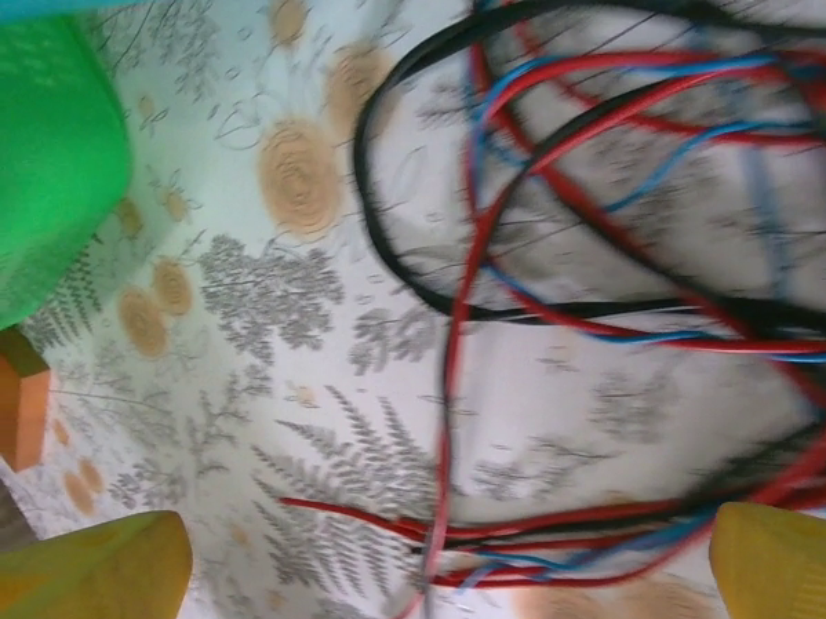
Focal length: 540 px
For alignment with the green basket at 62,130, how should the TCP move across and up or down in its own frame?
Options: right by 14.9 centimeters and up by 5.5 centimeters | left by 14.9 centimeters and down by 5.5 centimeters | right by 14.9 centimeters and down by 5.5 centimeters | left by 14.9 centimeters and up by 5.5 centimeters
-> left by 14.9 centimeters and up by 5.5 centimeters
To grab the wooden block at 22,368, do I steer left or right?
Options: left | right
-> left
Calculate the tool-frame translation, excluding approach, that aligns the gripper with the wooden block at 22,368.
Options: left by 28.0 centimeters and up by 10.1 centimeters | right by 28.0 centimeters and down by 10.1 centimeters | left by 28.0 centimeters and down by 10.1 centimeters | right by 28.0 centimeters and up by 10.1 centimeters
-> left by 28.0 centimeters and down by 10.1 centimeters
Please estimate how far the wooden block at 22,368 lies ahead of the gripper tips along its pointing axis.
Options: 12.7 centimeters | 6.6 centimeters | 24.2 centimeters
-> 24.2 centimeters
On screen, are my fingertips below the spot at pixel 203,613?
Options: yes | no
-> no
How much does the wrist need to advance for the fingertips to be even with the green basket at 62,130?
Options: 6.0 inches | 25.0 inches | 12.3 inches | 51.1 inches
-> 6.0 inches
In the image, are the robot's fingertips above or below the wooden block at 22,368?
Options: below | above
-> below
